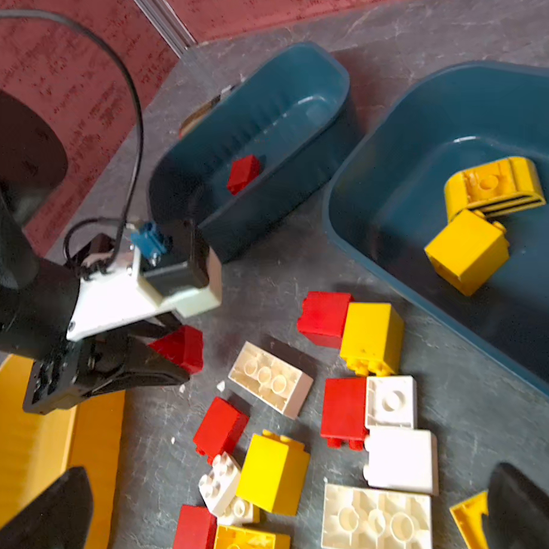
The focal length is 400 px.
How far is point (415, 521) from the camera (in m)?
0.22
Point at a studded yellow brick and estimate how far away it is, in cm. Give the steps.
Pixel: (466, 253)
Edges: (446, 226), (493, 272)
Size in the image = sqrt((493 - 446)^2 + (272 - 226)^2) = 66 px
Real size: about 4.2 cm
Depth = focal length * real size / size in the image = 400 * 4.2 / 66 = 25.5 cm
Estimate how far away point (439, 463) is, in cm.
24.6
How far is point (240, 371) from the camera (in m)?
0.34
